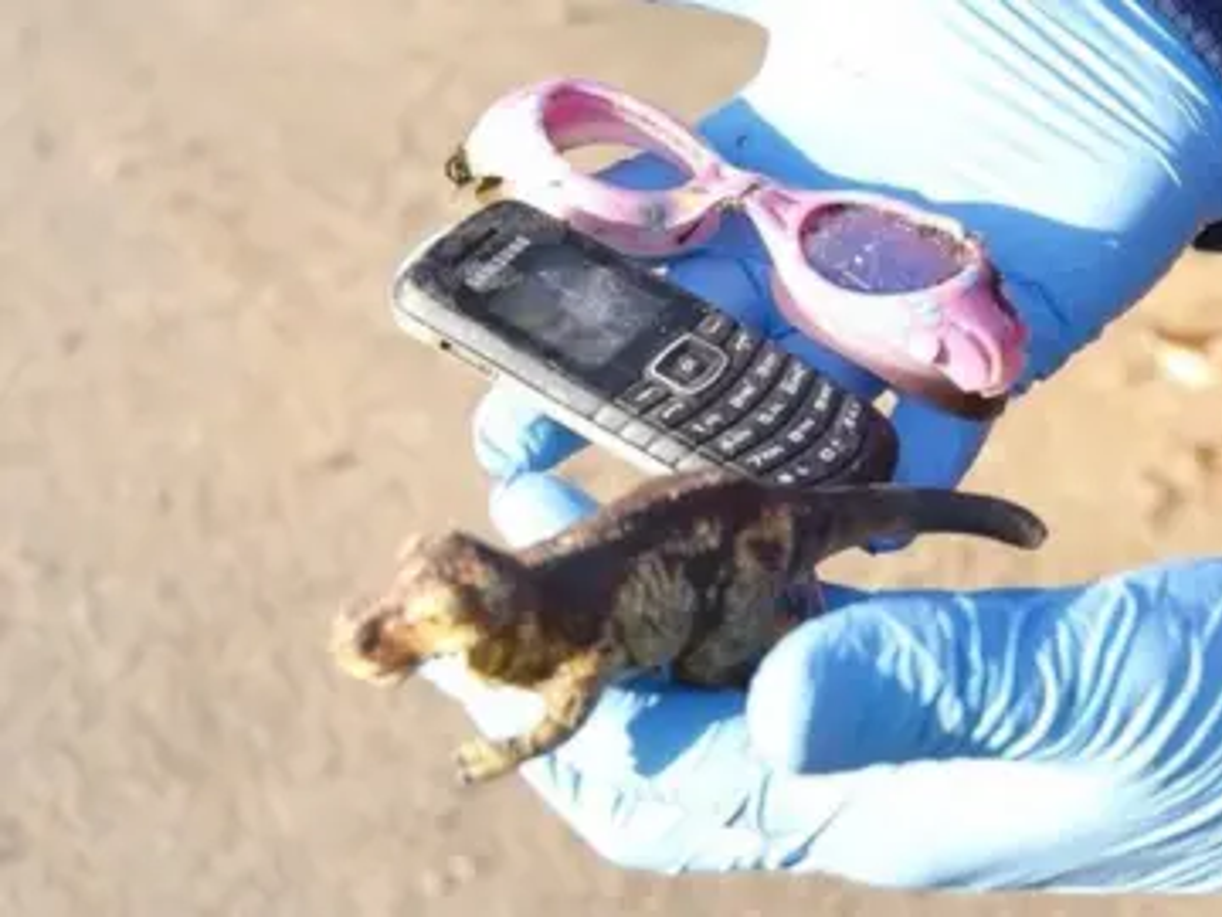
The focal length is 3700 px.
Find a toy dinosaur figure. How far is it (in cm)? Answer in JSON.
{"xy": [636, 589], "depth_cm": 68.2}
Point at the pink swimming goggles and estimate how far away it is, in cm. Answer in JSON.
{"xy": [816, 242], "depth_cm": 79.6}
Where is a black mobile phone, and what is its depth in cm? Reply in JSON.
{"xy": [633, 354], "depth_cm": 75.7}
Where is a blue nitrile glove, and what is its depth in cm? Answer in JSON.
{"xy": [965, 728], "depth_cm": 69.9}
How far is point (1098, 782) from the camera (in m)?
0.733
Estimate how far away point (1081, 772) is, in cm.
73.4
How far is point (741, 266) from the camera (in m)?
0.813
